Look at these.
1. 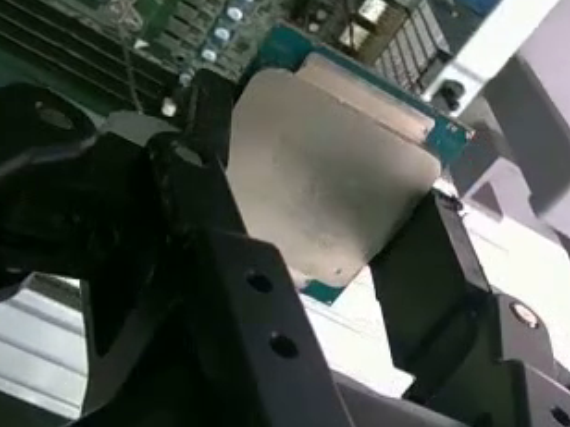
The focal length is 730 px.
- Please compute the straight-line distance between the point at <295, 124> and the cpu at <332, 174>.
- 1.3 centimetres
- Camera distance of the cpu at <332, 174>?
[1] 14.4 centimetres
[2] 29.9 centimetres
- 1
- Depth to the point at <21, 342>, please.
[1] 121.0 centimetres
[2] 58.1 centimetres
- 2
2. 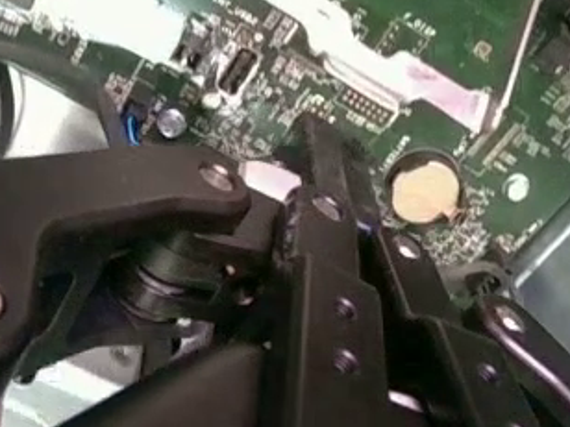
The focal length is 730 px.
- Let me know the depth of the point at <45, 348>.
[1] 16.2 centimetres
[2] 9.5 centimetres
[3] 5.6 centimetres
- 2
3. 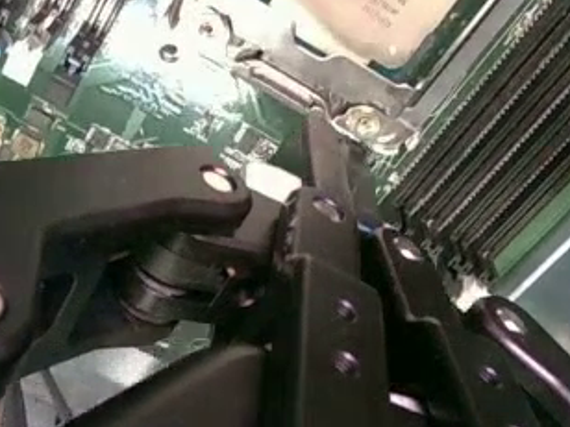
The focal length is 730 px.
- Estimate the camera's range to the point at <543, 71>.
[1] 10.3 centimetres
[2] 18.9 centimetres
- 2
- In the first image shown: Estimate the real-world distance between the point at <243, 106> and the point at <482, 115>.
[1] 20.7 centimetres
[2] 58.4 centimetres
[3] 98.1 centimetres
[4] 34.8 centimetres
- 4
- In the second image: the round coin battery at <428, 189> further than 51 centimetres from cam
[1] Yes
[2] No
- 2
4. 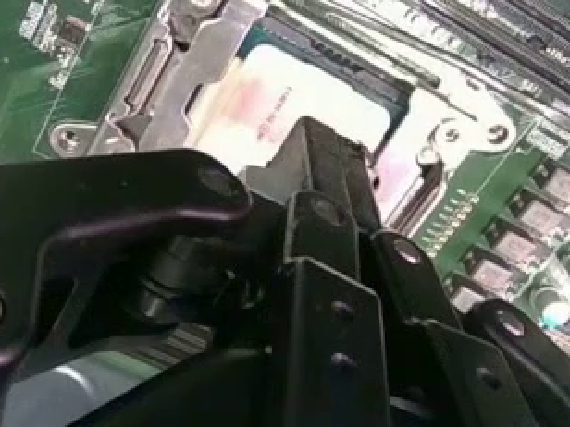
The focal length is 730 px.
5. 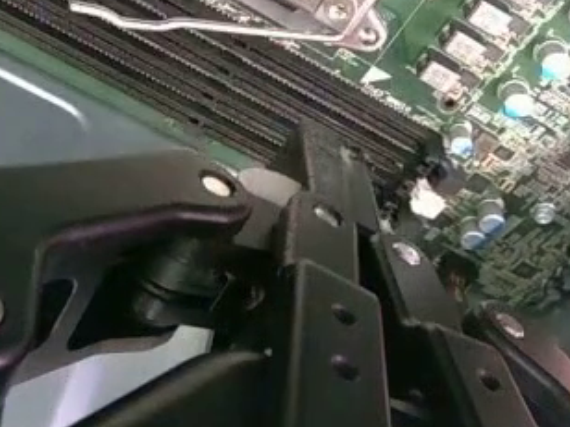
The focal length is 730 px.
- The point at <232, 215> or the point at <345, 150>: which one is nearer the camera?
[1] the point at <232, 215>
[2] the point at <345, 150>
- 1
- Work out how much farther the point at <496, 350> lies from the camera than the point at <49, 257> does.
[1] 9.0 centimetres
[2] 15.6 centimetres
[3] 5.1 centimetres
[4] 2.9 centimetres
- 4
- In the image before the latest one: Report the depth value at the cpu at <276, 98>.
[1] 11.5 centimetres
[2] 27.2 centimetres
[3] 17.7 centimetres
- 3
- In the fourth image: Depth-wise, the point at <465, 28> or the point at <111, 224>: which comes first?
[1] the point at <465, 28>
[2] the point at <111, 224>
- 2
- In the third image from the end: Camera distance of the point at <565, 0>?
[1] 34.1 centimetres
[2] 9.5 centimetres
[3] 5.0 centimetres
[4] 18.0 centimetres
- 4
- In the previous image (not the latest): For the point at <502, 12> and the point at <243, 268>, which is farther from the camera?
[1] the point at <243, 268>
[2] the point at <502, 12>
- 2
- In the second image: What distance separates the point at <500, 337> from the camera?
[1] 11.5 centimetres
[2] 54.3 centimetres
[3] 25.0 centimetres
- 1
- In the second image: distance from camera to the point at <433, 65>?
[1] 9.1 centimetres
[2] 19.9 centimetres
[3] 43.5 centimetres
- 2
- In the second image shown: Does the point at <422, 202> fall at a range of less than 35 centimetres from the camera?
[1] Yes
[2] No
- 1
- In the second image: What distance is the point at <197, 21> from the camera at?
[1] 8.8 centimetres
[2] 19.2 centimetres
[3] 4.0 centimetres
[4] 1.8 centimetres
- 2
